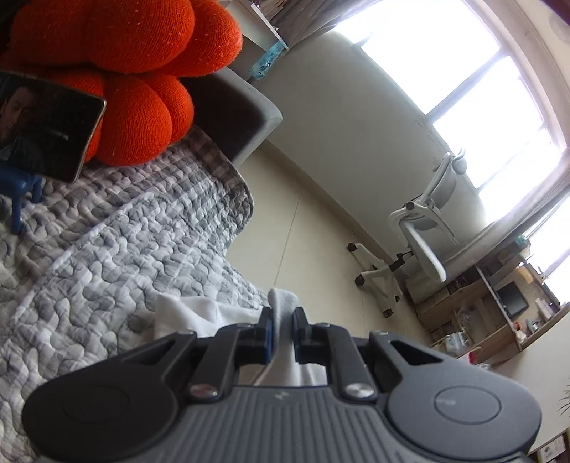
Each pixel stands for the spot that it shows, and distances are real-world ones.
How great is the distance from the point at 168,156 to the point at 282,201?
49.33 inches

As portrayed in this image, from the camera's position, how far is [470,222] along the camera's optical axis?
1.903 m

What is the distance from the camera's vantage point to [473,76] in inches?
51.75

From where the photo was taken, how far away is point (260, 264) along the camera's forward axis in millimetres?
1091

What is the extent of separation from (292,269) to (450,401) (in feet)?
3.877

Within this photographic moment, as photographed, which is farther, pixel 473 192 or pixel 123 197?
pixel 473 192

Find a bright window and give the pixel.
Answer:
(463, 82)

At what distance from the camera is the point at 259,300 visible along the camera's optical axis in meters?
0.350

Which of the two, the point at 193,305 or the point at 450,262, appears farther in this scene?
the point at 450,262

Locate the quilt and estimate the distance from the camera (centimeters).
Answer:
[118,271], 20.6 centimeters

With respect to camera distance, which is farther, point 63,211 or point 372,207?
point 372,207

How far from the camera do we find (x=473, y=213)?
1864 millimetres

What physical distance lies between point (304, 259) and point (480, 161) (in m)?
1.793

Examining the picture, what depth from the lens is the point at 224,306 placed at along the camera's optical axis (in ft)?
0.845

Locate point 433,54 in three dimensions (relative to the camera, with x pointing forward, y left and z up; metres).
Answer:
(1.342, -1.151, 1.486)

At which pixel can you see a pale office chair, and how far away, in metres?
(422, 244), 1.516 metres

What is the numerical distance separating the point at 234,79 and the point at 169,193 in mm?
295

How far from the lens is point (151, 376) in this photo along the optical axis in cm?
6.1

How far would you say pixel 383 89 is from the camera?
1579mm

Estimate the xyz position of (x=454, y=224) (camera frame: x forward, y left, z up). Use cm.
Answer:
(194.0, -149.6, 22.8)
